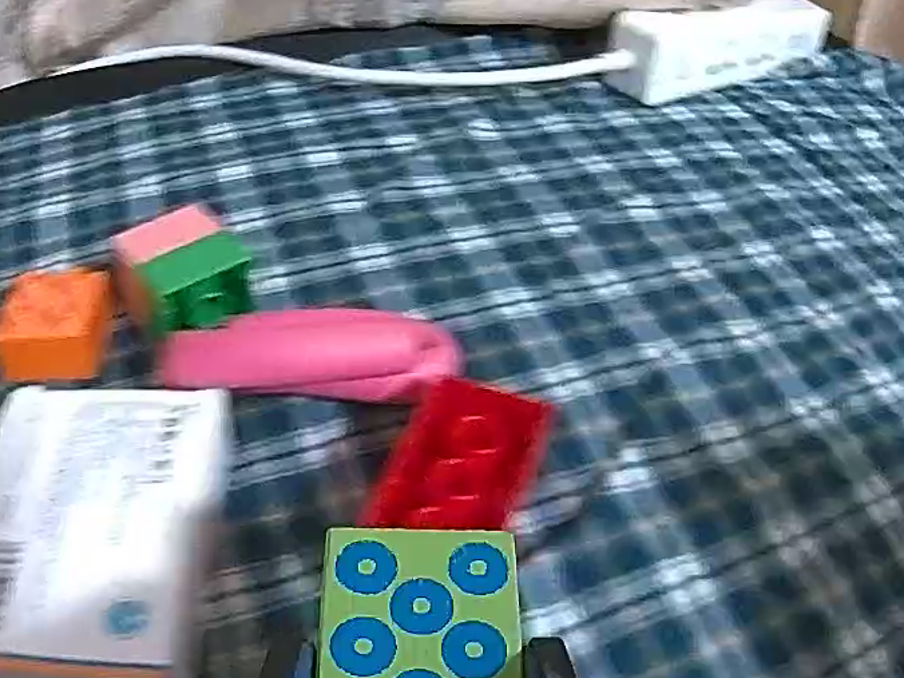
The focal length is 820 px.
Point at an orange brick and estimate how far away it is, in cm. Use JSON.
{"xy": [52, 328], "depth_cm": 23.4}
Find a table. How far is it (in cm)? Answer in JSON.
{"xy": [745, 368], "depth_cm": 26.1}
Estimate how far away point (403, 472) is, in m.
0.20
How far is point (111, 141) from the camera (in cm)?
34.8
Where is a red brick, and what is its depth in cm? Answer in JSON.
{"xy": [464, 455], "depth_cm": 20.4}
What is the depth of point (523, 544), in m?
0.21
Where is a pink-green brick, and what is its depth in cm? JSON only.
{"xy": [186, 270], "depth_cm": 23.4}
